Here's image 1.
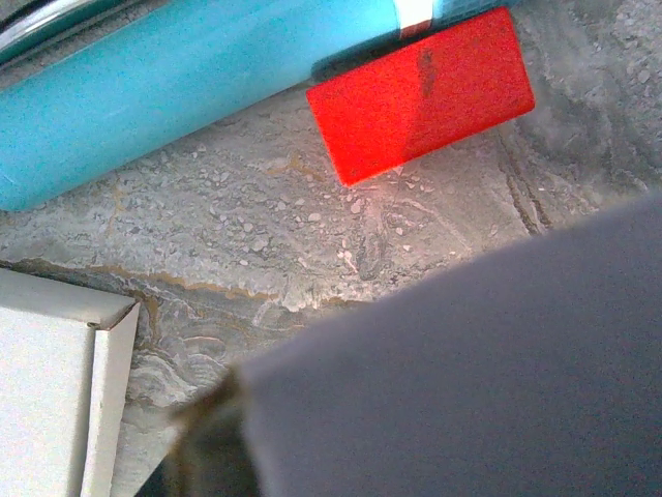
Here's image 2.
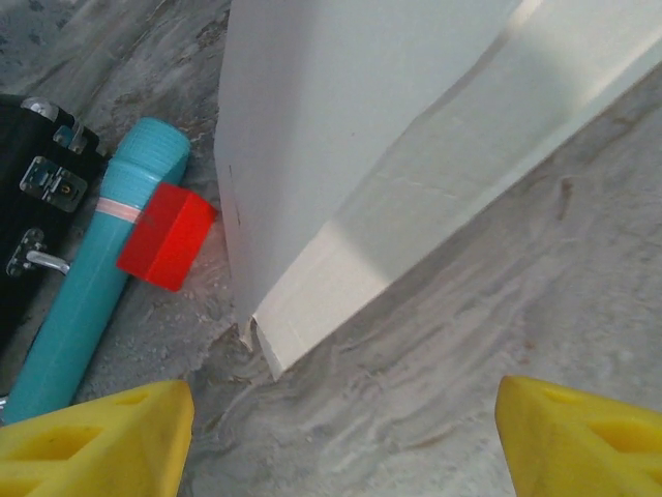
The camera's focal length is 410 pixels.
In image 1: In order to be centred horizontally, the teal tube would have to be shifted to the right.
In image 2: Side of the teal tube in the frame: left.
